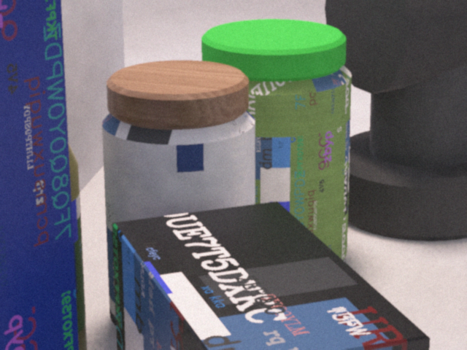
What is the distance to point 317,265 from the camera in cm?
45.8

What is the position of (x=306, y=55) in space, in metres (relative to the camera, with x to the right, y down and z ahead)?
(0.033, -0.054, 0.581)

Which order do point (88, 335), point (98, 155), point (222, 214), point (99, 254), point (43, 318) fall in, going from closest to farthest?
point (43, 318), point (222, 214), point (88, 335), point (99, 254), point (98, 155)

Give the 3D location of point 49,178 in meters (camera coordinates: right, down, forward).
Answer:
(-0.057, 0.001, 0.394)

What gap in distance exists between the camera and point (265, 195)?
59.8cm

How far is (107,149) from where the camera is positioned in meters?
0.539

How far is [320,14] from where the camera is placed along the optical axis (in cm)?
120.6

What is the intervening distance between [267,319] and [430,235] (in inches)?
10.50

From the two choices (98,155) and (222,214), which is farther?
(98,155)

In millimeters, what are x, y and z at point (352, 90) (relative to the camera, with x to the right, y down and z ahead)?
(88, -63, 951)

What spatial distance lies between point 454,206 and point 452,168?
23mm

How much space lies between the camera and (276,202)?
0.519 m

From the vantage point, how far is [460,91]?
666 mm

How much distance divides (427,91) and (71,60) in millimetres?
199

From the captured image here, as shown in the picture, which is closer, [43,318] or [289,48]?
[43,318]

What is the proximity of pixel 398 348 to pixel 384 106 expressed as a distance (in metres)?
0.293

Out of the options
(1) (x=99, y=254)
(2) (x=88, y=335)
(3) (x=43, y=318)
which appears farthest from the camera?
(1) (x=99, y=254)

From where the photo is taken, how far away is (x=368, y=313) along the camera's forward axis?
0.420 metres

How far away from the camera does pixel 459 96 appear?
2.187 feet

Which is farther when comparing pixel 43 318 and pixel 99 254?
pixel 99 254

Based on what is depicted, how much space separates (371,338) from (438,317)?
190 mm

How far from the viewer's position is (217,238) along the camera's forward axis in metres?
0.483

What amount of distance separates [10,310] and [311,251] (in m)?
0.124
